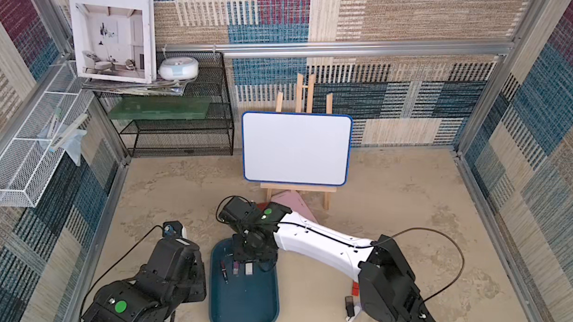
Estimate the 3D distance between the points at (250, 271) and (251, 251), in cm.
17.2
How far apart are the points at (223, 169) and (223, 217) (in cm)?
45.2
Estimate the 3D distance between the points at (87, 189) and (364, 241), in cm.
85.2
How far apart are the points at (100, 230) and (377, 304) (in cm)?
89.5
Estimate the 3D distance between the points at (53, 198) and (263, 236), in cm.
58.7
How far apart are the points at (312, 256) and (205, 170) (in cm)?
64.6
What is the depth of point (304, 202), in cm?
106.4
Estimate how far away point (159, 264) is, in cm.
51.9
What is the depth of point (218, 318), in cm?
87.4
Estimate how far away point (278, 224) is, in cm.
66.1
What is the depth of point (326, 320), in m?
0.864
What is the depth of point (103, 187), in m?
1.153
